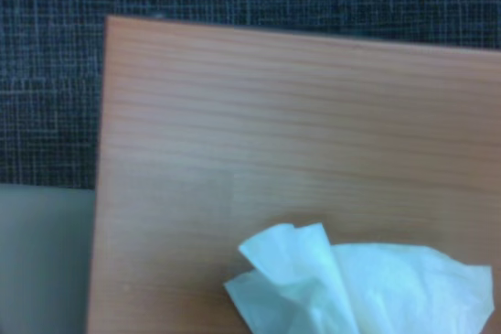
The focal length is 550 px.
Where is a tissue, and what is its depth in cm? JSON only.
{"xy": [384, 324], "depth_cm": 12.0}
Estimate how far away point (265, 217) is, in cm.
14.6
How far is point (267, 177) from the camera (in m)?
0.146
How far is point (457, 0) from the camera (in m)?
0.599
